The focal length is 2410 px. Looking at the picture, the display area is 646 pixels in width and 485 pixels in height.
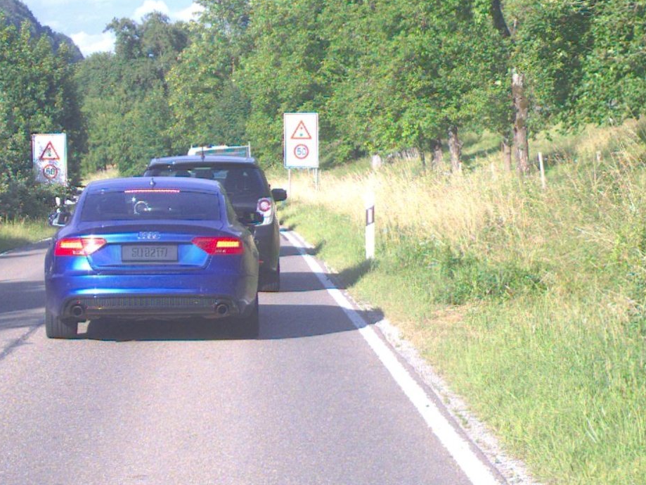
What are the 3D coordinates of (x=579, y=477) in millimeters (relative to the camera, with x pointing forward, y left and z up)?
(11202, -1190, -1082)

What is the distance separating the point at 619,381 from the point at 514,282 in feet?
34.9

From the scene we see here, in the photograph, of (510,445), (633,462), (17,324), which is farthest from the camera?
(17,324)

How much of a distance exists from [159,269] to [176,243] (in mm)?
253

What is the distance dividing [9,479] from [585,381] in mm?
4411

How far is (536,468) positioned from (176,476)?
190 cm

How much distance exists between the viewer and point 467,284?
82.3 feet

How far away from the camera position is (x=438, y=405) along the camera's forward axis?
15176mm

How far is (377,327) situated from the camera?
21.8 meters

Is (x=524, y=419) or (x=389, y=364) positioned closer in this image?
(x=524, y=419)

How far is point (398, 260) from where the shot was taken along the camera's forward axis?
30444mm

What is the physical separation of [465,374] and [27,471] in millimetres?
5822

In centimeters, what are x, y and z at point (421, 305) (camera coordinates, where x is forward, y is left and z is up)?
(2423, -99, -63)

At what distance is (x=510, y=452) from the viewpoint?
42.3 feet

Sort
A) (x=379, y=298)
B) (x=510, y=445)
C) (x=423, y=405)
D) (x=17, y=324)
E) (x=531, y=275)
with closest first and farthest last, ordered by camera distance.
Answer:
(x=510, y=445)
(x=423, y=405)
(x=17, y=324)
(x=531, y=275)
(x=379, y=298)

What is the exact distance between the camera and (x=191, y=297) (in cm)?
1962

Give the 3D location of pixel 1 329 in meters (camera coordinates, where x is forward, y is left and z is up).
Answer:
(21.81, 2.92, -0.79)

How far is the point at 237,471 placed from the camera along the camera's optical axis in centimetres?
1167

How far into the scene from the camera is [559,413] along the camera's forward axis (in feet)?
43.5

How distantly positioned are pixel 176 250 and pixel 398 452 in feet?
24.0

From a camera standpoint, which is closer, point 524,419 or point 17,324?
point 524,419

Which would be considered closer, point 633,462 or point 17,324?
point 633,462

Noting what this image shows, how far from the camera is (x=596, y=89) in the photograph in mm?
44459
